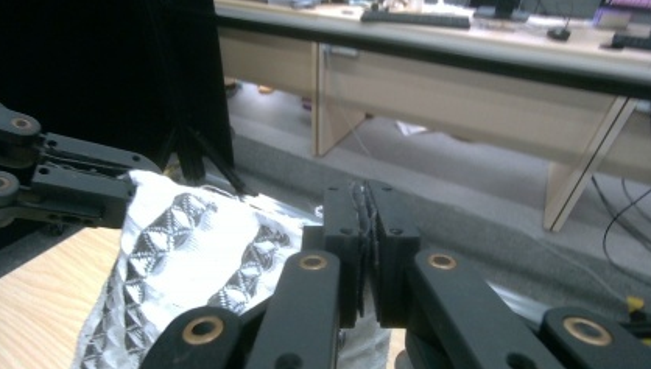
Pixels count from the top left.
- the cloth near <189, 254> z-depth: 4 inches
- the point at <239, 44> camera distance: 69 inches
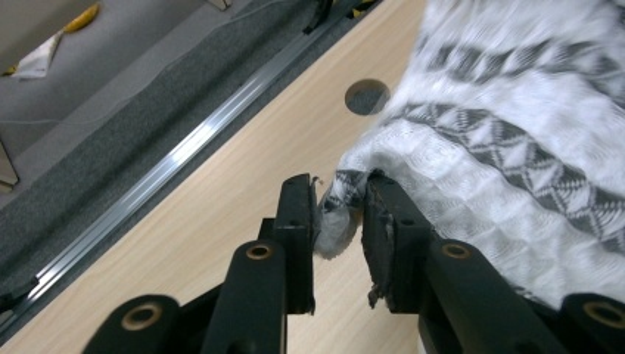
- the point at <330, 19> z-depth: 50 inches
- the point at <149, 53> camera distance: 57 inches
